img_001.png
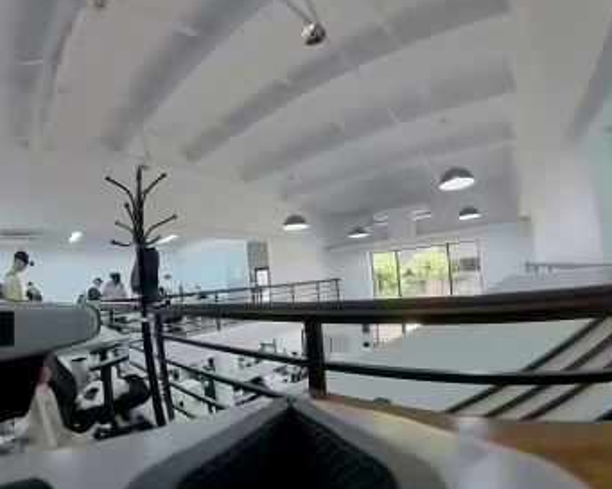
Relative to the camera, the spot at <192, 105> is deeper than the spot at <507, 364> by 2.08 meters.
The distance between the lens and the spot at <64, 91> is 2.69 meters.
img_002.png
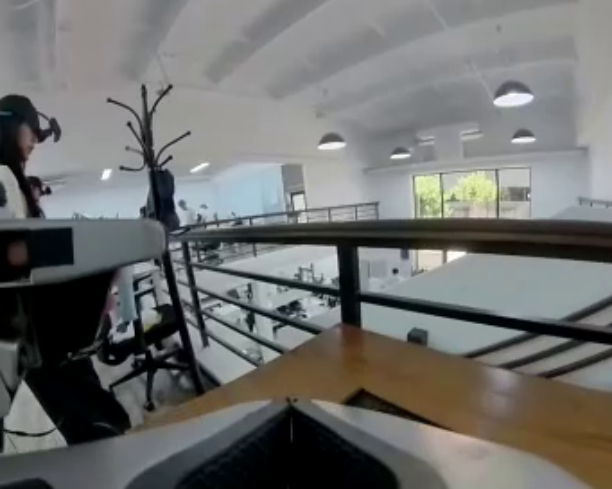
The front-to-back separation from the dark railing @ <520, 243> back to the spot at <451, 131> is 5.42 meters.
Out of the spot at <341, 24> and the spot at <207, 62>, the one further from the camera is the spot at <207, 62>.
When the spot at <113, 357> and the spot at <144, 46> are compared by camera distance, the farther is the spot at <144, 46>.
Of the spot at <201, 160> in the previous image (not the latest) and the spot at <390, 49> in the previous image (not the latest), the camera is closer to the spot at <390, 49> in the previous image (not the latest).
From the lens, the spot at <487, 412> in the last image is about 0.38 meters away.
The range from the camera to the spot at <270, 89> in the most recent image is 5.46 meters.
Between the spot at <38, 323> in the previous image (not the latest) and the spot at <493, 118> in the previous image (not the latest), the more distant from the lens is the spot at <493, 118> in the previous image (not the latest).
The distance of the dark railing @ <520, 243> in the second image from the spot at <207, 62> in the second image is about 5.35 meters.
